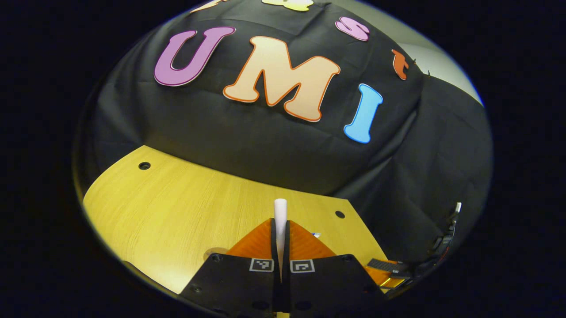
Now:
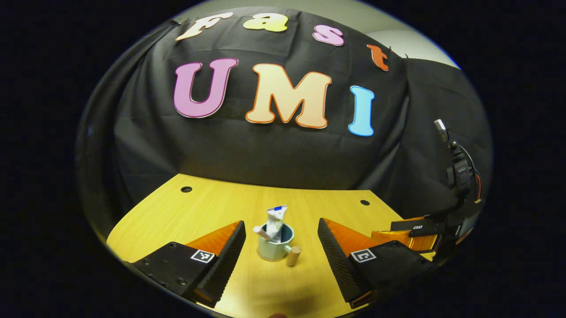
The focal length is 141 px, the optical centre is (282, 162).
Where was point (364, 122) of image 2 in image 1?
[363, 126]
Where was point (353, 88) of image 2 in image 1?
[361, 86]
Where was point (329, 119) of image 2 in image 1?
[324, 114]
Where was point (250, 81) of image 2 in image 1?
[242, 52]
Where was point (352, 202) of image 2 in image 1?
[326, 211]
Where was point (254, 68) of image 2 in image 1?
[252, 39]
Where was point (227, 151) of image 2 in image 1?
[196, 128]
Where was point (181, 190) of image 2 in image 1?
[139, 165]
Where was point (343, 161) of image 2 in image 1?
[327, 164]
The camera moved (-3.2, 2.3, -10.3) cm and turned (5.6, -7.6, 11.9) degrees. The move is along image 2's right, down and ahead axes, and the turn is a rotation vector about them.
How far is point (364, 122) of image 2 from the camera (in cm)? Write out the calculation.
In image 1: (363, 126)
Lens distortion: too large to triangulate
Depth ≈ 60.8 cm
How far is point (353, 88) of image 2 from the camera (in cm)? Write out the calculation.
In image 1: (361, 86)
Lens distortion: too large to triangulate
Depth ≈ 53.9 cm
